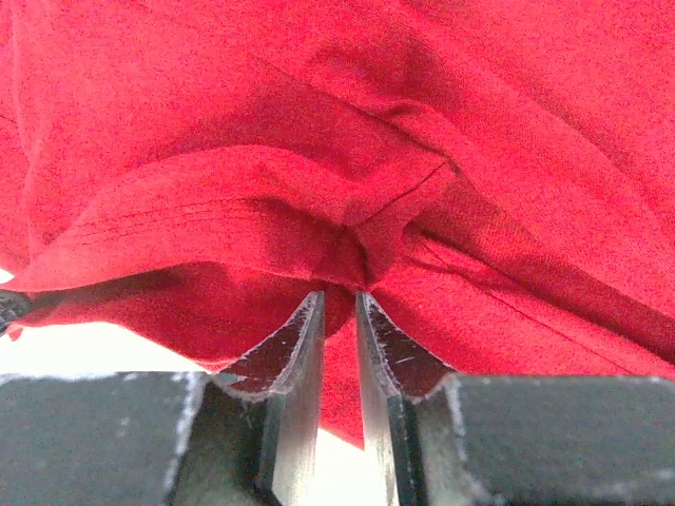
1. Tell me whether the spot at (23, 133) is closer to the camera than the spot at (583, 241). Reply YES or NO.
NO
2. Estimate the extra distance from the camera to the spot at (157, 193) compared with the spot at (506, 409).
12.7 centimetres
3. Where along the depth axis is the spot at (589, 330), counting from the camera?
15.3 centimetres
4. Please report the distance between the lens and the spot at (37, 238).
19.8 centimetres
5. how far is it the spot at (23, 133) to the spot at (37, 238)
4.8 centimetres
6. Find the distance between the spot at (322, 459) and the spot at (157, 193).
14.1 centimetres
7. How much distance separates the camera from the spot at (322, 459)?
19.8 centimetres
